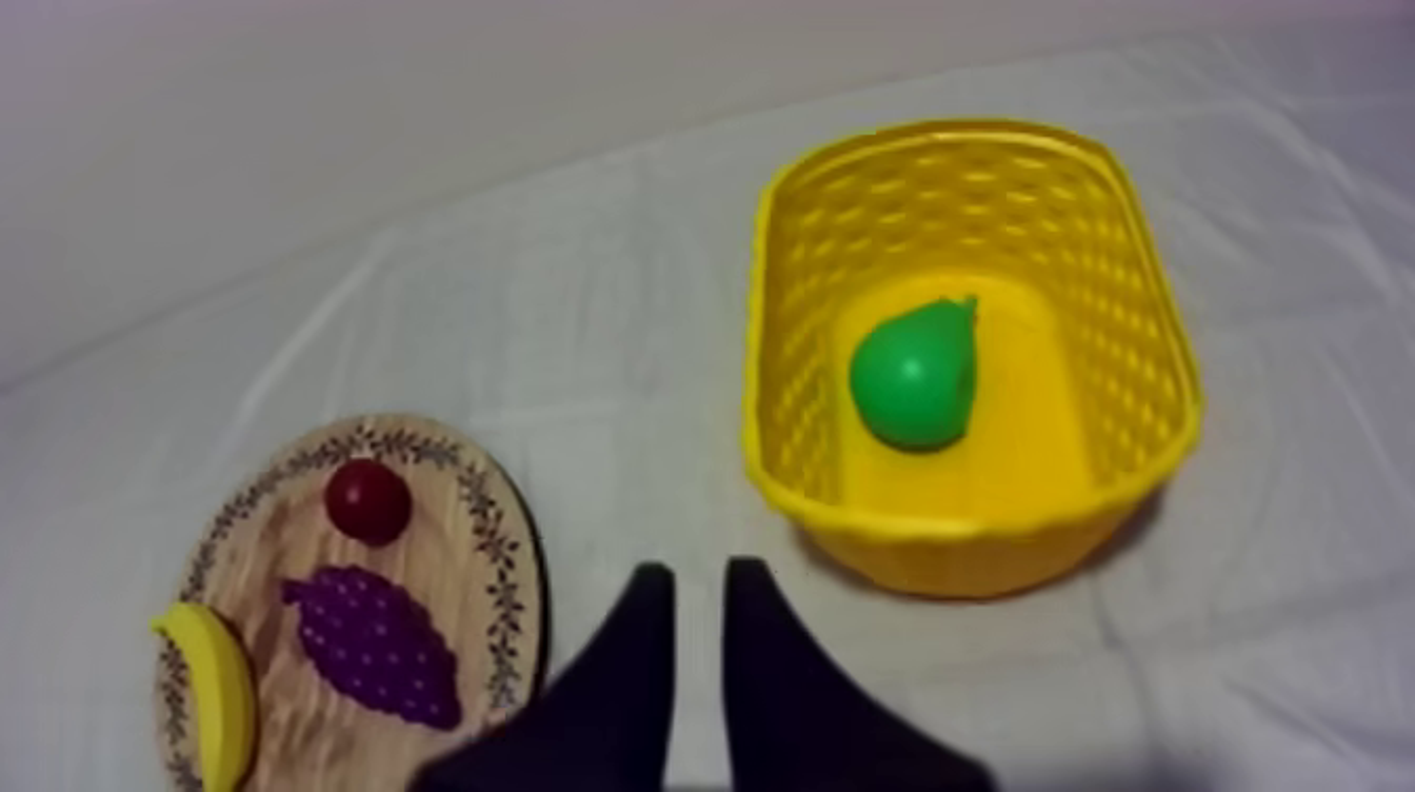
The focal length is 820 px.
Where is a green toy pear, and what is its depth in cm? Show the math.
Location: (914, 375)
Edges: (912, 310), (912, 451)
Apparent size = 451 − 310 = 141 px
Physical size ≈ 7.0 cm
Distance = focal length × physical size / apparent size = 820 × 7.0 / 141 = 40.7 cm
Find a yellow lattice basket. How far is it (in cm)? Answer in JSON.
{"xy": [805, 239], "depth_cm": 41.8}
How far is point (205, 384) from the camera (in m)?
0.597
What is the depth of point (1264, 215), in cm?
44.0
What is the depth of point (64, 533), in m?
0.554
